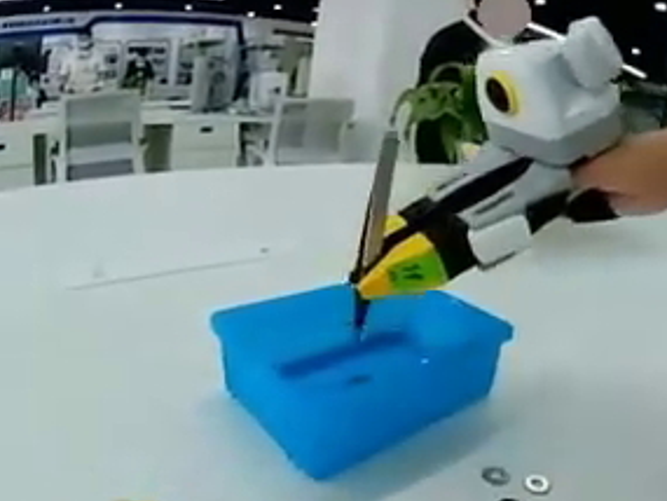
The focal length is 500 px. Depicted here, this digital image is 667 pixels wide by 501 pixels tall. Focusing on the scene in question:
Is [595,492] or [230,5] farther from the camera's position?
[230,5]

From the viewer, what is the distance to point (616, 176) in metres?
0.25

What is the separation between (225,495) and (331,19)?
3984 millimetres

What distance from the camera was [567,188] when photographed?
24.4 cm

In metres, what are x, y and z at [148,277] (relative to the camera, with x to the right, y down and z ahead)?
(-0.194, 0.024, 0.490)

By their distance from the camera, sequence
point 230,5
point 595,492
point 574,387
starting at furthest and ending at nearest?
point 230,5 > point 574,387 > point 595,492

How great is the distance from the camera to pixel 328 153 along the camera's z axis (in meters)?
2.93

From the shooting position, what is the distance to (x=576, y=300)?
49.9cm

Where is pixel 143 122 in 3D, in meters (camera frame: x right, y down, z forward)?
(-1.073, -0.707, 2.552)

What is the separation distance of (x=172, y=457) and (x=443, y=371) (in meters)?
0.17

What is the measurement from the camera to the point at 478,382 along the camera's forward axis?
30.8cm

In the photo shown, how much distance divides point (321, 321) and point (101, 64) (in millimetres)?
5922

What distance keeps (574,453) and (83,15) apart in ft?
21.08

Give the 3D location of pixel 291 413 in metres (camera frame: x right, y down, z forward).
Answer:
(-0.023, 0.078, 0.233)

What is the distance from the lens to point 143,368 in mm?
331

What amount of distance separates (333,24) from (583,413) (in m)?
3.88

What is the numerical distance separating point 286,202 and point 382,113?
2.67 meters

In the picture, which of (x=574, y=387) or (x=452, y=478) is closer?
(x=452, y=478)

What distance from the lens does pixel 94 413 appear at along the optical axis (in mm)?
277

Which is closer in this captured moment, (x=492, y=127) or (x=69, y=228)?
(x=492, y=127)

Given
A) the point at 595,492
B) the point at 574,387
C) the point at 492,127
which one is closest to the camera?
the point at 595,492

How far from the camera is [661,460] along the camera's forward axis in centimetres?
24.2

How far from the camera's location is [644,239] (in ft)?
2.71
